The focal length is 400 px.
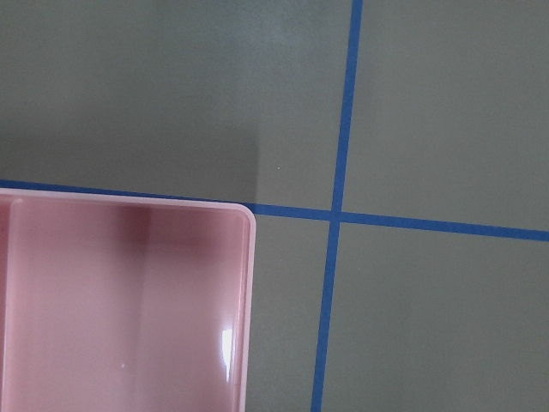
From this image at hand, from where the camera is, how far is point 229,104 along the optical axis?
38.5 centimetres

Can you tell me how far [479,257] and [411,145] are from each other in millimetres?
133

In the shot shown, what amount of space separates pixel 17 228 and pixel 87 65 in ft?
0.55

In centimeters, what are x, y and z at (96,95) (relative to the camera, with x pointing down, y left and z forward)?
(-10.4, 17.1, 37.9)

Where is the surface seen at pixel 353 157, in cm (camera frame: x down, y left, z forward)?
(-4.7, -7.7, 39.1)

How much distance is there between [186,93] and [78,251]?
0.602 feet

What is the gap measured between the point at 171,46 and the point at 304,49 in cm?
12.7

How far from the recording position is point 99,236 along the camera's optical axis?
38.0cm

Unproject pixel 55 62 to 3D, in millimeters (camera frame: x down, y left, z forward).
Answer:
(-135, 209, 376)

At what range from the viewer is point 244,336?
0.29 metres

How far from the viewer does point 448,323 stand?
40.0cm

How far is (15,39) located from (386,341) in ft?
1.52

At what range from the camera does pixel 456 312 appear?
40.0 cm

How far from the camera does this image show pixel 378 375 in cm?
39.8

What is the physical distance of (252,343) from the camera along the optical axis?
0.39 m

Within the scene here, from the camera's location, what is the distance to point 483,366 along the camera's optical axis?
1.320 feet

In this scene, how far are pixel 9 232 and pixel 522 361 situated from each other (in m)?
0.52

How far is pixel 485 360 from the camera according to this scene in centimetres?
40.2
